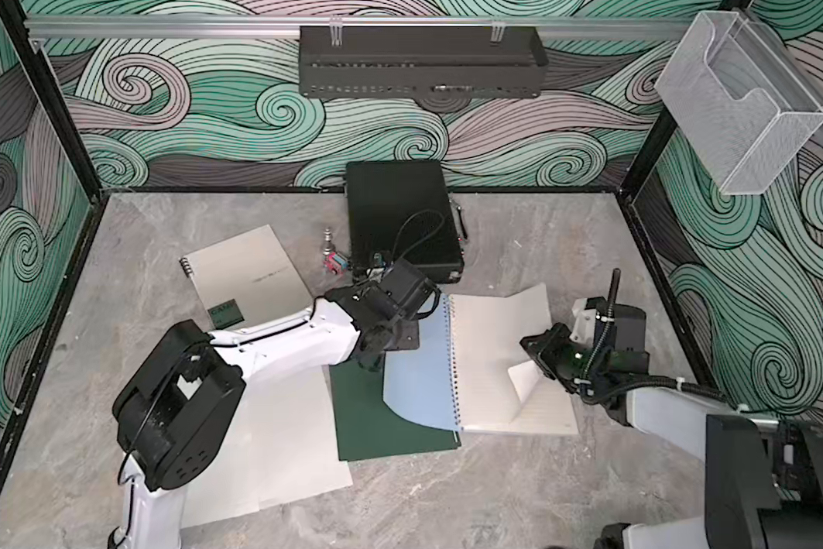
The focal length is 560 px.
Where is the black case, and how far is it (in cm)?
(386, 198), 116.6 cm
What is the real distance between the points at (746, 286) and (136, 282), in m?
1.078
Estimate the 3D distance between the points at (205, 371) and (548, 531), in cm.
58.4
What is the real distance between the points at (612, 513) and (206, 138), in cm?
99.0
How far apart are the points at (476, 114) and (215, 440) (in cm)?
86.2
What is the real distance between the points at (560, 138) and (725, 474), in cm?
83.6
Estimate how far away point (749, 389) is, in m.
0.928
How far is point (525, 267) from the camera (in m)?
1.104
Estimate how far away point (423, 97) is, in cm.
111.8
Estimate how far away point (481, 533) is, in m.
0.797
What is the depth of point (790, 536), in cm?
42.8
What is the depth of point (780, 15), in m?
0.861
